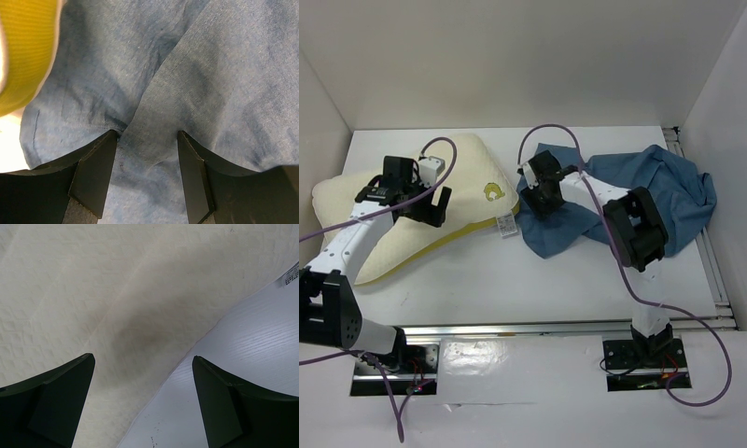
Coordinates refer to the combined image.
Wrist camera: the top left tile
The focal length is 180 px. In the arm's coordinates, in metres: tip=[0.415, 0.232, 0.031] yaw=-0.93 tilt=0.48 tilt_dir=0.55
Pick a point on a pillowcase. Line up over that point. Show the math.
Pillowcase: at (224, 70)
Where the gripper would land: (146, 134)
Offset right in the picture ≈ 0.057 m
Offset up in the picture ≈ 0.051 m
Picture right, in the arm's axes = (cos(yaw), sin(yaw)) = (cos(-0.93), sin(-0.93)) = (0.598, -0.802)
Picture up, in the arm's axes = (-sin(yaw), cos(yaw)) = (0.802, 0.598)
Move = offset right × picture right + offset up × picture up = 0.057 × (0.598, -0.802) + 0.051 × (0.802, 0.598) = (0.075, -0.015) m
Goal = tip + move = (0.415, 0.232) + (0.075, -0.015) = (0.490, 0.217) m
Length of the move = √(0.075² + (-0.015)²) = 0.076 m
Lined up already (within 0.02 m)? 0.076 ≥ 0.02, so no
